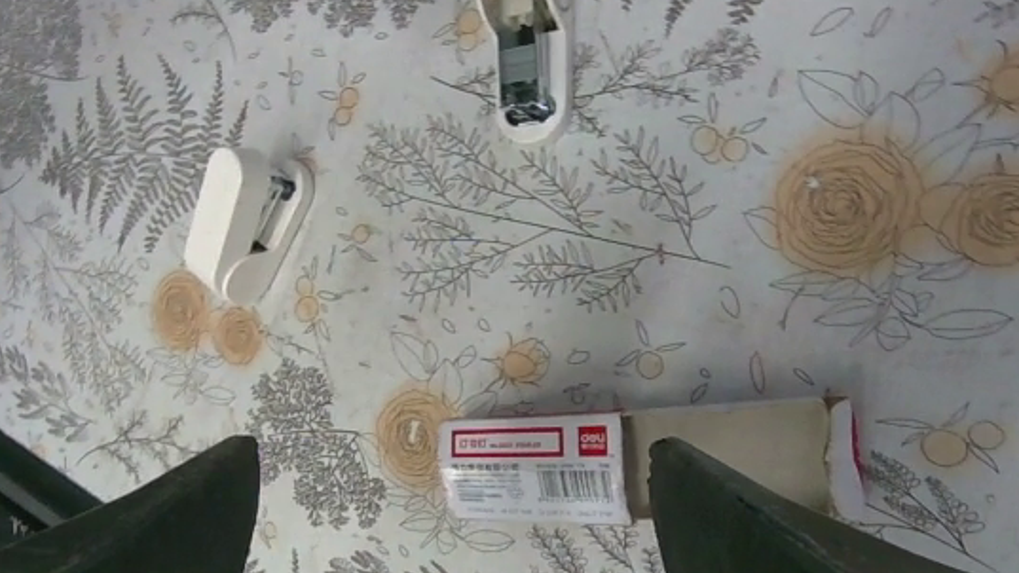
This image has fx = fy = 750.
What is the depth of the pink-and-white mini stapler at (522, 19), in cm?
26.2
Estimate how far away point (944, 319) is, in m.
0.214
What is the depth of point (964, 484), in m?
0.212
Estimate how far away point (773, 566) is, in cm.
9.0
